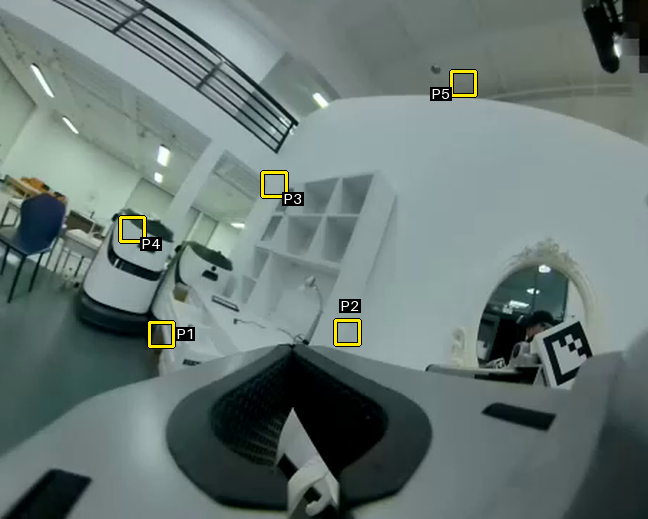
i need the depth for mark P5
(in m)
3.18m
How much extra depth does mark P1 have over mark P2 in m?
0.21m
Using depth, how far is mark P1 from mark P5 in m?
6.02m
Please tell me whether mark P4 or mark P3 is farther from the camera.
Mark P3
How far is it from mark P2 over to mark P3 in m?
2.20m
